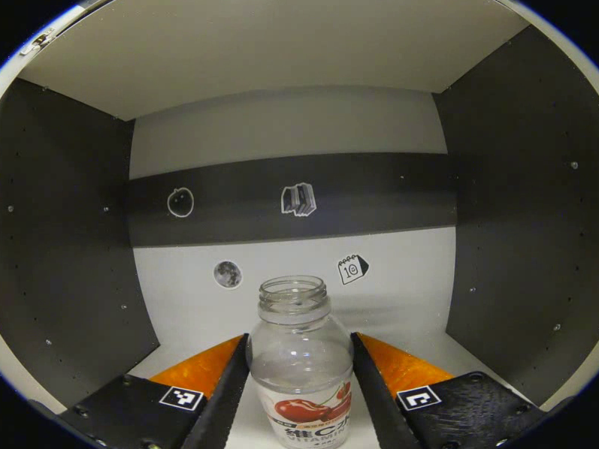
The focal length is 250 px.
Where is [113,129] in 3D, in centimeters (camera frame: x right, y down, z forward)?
(-26.0, -15.3, 23.4)

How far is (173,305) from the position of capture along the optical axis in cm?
28.6

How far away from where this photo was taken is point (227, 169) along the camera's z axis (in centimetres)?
27.6

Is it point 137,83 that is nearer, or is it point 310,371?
point 310,371

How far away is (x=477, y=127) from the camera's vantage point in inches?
7.98

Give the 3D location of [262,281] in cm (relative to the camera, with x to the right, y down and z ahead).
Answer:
(-4.5, 7.9, 28.4)

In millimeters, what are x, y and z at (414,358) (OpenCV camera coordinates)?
(61, 80, 97)

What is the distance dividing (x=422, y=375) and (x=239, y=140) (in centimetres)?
30.8

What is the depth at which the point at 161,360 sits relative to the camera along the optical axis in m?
0.27

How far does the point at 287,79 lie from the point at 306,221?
0.21 metres

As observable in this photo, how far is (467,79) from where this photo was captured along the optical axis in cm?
18.7

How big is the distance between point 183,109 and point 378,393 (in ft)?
1.26

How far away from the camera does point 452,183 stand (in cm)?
28.2

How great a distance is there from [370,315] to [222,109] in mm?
368

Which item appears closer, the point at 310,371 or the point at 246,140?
the point at 310,371

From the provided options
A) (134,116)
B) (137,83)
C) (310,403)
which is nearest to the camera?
(310,403)

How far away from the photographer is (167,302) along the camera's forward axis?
286mm

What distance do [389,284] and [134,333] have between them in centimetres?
36.8

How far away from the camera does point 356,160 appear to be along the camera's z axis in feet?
0.91

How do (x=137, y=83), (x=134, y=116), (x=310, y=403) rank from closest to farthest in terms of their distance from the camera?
1. (x=310, y=403)
2. (x=137, y=83)
3. (x=134, y=116)

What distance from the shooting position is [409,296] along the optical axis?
0.952 ft

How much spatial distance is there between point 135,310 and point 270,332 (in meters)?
0.29

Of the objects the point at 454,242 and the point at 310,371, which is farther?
the point at 454,242
